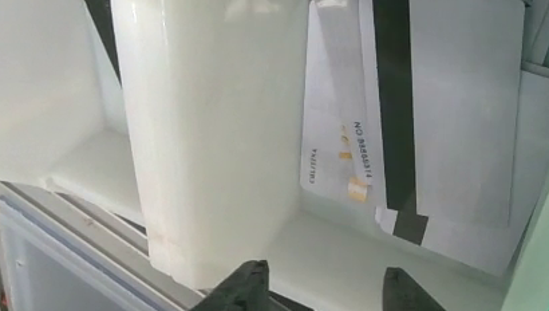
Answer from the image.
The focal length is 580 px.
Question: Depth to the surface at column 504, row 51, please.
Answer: 17.9 cm

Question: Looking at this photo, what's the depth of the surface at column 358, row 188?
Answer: 23.9 cm

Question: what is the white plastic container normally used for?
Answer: it's used for holding or storing things.

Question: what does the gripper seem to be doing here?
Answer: it seems to be reaching toward the flat items in the white container, maybe to pick one up or put one in.

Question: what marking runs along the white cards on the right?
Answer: a wide dark stripe

